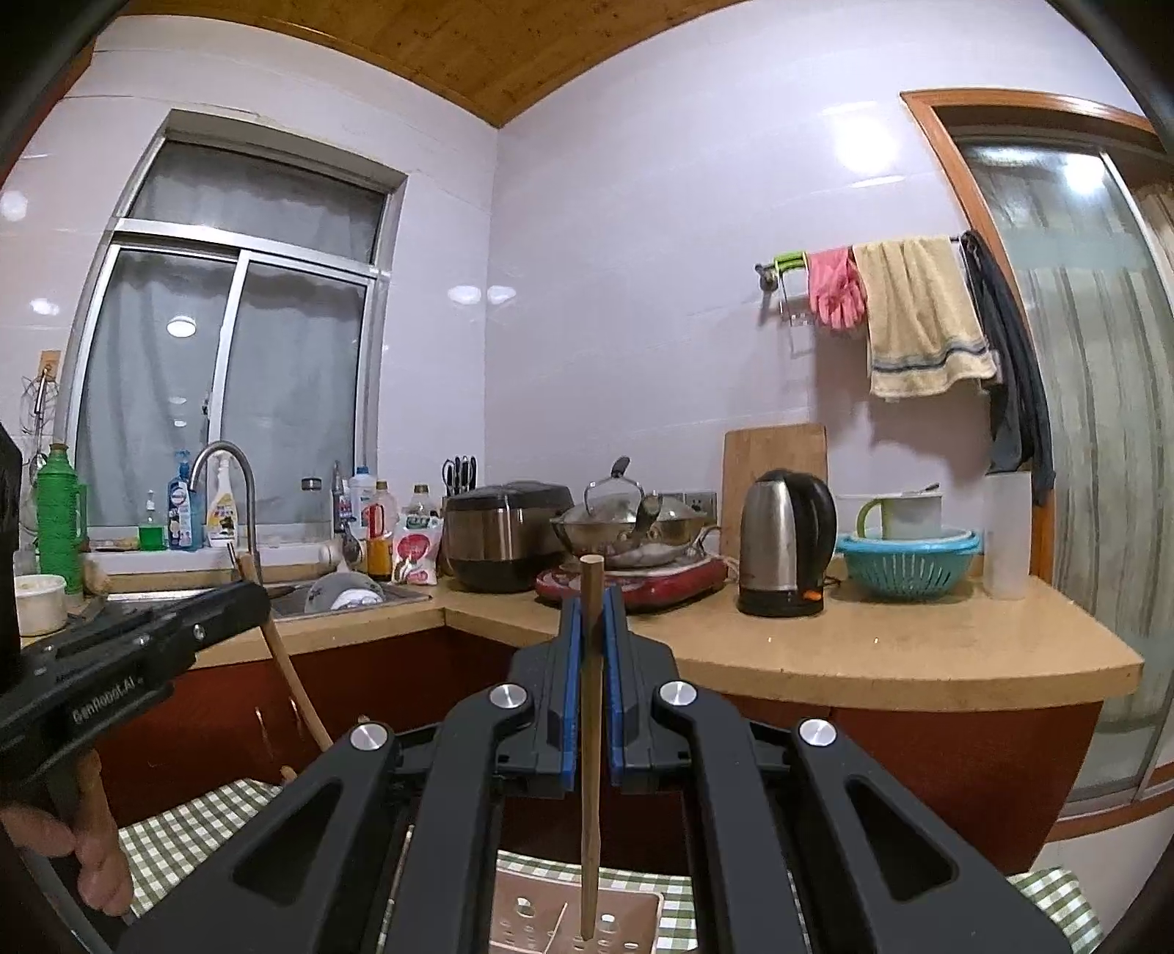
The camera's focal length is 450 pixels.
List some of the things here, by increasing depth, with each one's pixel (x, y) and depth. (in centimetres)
1. blue plastic colander: [900, 569], 60.1 cm
2. silver electric kettle: [789, 525], 65.6 cm
3. yellow towel: [926, 335], 69.6 cm
4. pink rubber glove: [836, 295], 78.5 cm
5. red induction cooker: [683, 580], 79.2 cm
6. white spray bottle: [221, 529], 94.8 cm
7. rice cooker: [498, 539], 96.5 cm
8. wooden cutting board: [748, 453], 102.2 cm

